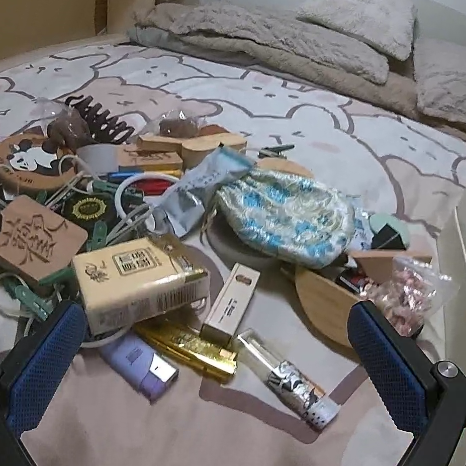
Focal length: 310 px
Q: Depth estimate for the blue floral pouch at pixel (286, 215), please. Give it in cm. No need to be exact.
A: 23 centimetres.
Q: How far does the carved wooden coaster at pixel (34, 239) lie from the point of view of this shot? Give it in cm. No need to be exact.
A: 21 centimetres.
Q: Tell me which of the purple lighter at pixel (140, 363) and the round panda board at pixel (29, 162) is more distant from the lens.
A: The round panda board.
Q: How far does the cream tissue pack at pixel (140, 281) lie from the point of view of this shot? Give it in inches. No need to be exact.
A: 6 inches.
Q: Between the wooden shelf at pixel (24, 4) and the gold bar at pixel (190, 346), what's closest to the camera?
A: The gold bar.
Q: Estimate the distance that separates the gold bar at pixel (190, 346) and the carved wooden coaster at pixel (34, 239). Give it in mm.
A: 141 millimetres.
